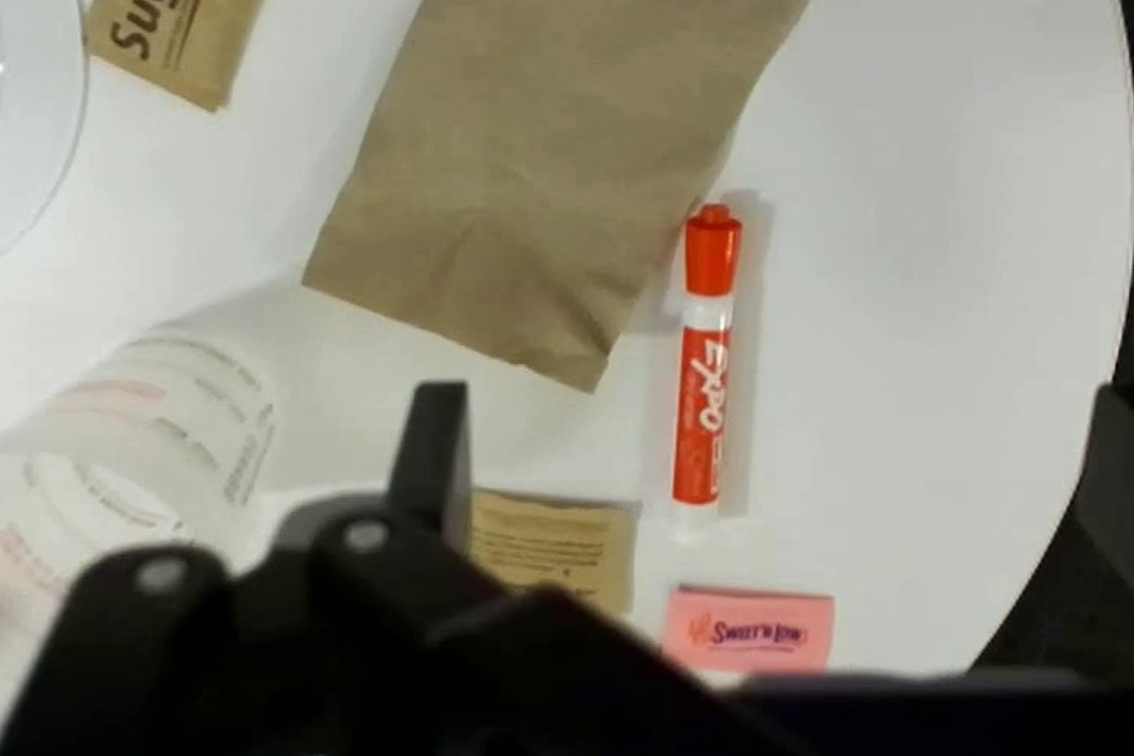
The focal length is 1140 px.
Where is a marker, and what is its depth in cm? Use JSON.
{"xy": [713, 227], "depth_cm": 36.0}
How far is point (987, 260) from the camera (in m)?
0.380
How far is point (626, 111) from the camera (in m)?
0.355
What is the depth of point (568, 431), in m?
0.401
